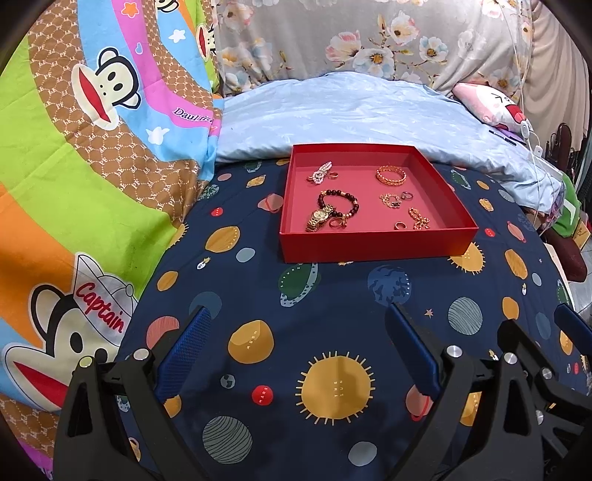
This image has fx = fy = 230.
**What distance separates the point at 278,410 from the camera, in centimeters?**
~15.6 centimeters.

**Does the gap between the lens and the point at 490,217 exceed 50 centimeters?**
No.

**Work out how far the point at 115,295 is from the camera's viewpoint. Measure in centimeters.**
~21.5 centimeters.

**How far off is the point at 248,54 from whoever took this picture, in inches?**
~33.2 inches.

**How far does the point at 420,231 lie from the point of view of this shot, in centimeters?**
~21.8 centimeters.

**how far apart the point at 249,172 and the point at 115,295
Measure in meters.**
~0.336 meters.

